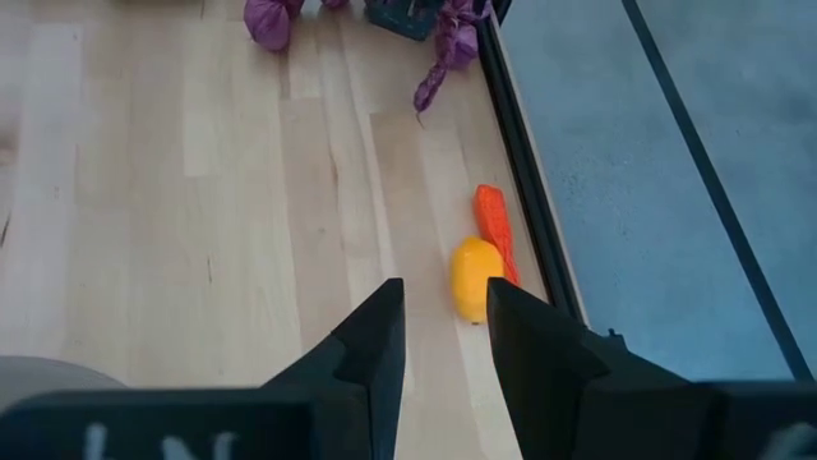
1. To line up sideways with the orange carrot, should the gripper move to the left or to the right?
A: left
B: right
B
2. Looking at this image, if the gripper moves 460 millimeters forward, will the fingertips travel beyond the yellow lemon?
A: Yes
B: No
A
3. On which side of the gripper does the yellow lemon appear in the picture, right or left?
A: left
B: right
B
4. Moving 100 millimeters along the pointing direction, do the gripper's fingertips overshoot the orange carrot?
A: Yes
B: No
B
